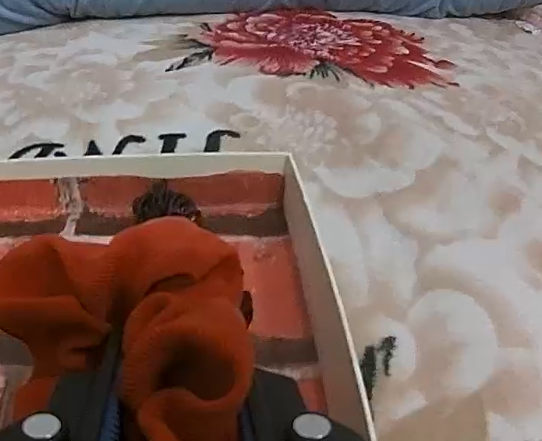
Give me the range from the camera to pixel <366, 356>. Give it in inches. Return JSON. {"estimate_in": 7.7}
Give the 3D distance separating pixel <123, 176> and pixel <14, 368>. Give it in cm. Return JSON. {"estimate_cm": 11.7}
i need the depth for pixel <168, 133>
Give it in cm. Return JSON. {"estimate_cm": 32.3}
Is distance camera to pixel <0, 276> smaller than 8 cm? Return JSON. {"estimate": false}
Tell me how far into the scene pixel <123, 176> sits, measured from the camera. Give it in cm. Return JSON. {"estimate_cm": 24.5}
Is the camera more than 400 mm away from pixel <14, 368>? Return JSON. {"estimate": false}
